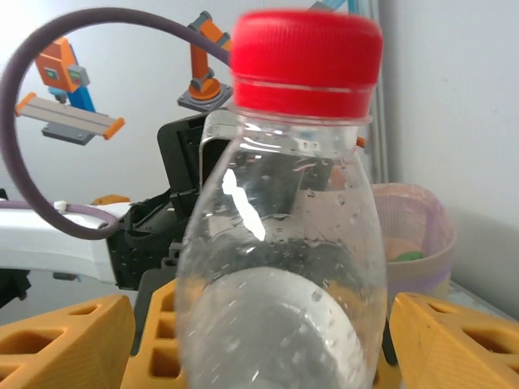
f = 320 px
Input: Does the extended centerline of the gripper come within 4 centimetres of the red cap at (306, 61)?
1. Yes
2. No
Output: 2
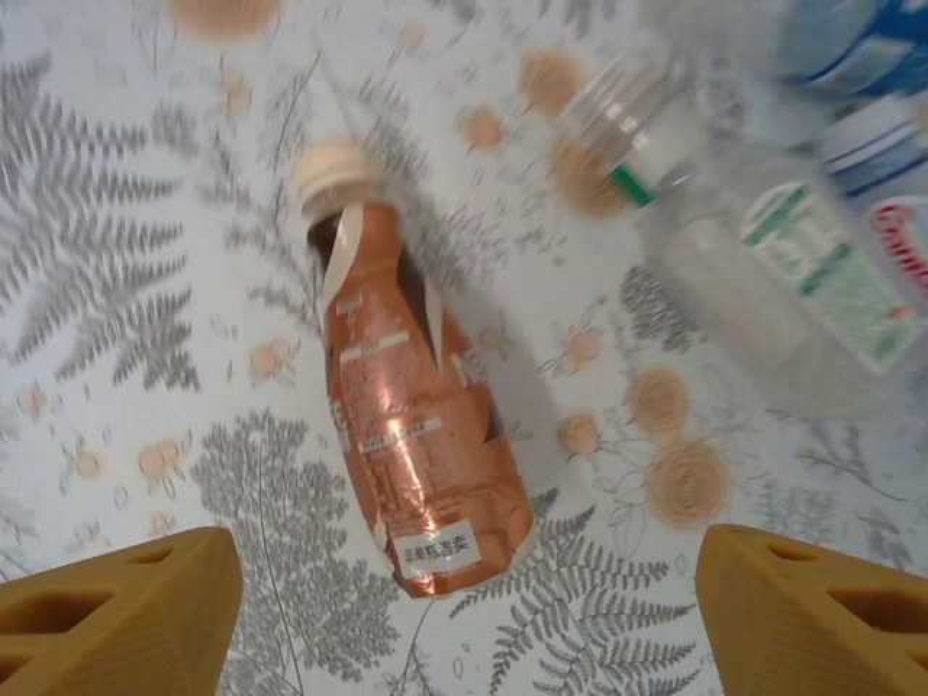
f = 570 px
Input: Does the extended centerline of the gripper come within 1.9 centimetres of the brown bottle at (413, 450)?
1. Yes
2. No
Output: 2
